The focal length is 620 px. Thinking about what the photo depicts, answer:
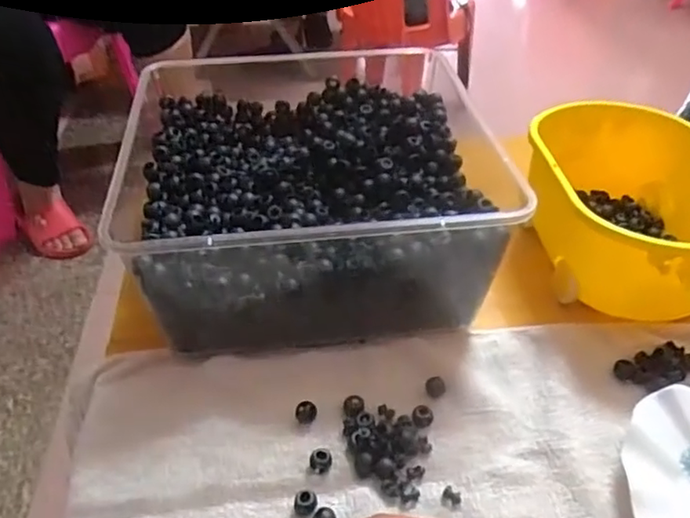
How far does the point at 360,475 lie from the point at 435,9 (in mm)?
1375

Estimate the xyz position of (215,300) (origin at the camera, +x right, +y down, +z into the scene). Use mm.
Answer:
(-96, 30, 460)

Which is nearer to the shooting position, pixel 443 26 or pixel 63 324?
pixel 63 324

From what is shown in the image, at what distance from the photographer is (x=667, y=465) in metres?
0.431

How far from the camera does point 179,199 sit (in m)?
0.527

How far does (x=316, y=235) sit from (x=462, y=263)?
0.405 feet

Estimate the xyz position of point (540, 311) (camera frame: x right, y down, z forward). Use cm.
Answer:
(18.5, 5.0, 58.9)

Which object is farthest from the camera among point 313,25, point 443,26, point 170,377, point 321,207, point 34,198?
point 313,25

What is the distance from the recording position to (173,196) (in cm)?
52.8

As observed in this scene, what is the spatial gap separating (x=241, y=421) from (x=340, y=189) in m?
0.227

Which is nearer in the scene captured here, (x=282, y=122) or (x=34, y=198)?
(x=282, y=122)

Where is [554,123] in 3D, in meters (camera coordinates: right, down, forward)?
(0.225, -0.145, 0.667)

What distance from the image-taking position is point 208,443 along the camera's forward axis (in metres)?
0.456

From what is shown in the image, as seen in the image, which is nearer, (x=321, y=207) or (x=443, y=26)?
(x=321, y=207)

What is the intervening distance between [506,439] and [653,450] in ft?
0.326

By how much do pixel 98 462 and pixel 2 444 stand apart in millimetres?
738

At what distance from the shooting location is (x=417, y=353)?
0.509 m

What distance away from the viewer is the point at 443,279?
0.483 metres

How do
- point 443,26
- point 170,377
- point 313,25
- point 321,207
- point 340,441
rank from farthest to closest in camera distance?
1. point 313,25
2. point 443,26
3. point 321,207
4. point 170,377
5. point 340,441

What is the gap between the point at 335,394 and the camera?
0.484m

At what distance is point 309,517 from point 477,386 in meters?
0.165

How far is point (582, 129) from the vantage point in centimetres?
65.7

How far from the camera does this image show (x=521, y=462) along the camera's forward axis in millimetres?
438
